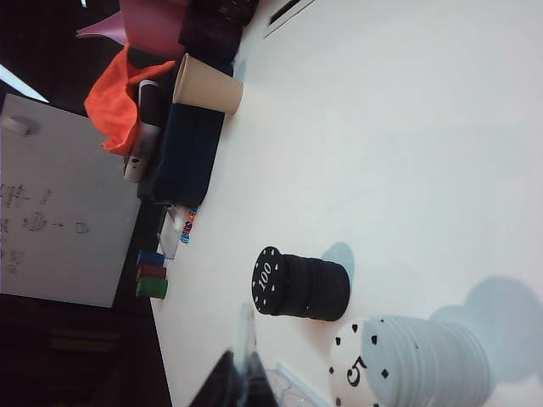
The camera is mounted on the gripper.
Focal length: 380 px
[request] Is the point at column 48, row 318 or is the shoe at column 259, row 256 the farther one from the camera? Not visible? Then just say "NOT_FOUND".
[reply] NOT_FOUND
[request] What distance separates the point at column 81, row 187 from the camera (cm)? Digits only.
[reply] 190
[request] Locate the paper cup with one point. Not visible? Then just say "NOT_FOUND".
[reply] column 206, row 86
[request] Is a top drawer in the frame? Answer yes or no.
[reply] no
